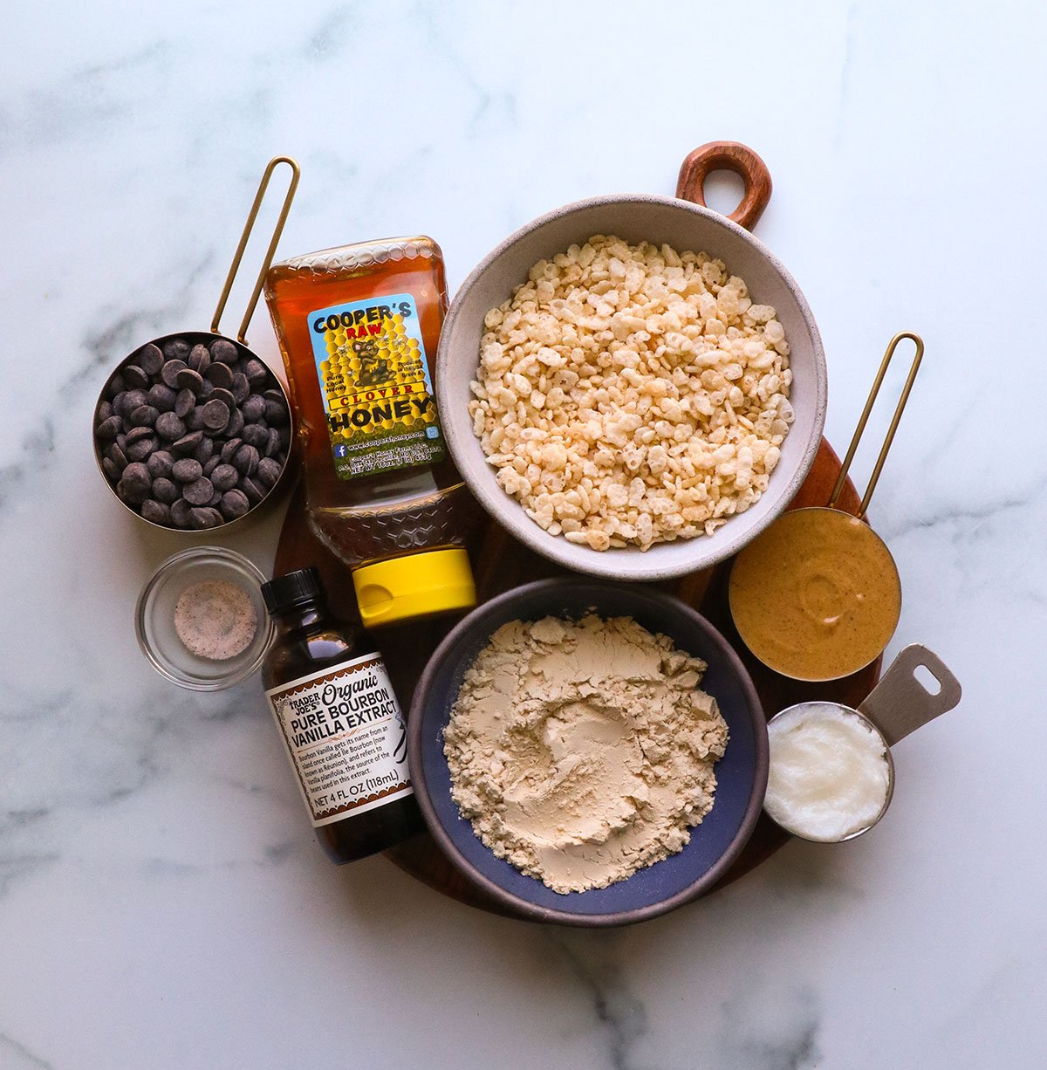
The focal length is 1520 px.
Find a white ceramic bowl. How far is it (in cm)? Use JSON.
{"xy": [635, 230], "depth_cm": 63.8}
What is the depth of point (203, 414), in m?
0.637
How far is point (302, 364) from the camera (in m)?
0.649
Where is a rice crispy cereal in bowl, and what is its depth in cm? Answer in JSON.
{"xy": [633, 395], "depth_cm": 62.2}
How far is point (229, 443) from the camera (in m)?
0.636
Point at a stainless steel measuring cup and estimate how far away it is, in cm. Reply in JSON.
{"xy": [218, 336], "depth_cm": 64.4}
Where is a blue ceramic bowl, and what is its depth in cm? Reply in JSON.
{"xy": [655, 876], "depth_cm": 63.1}
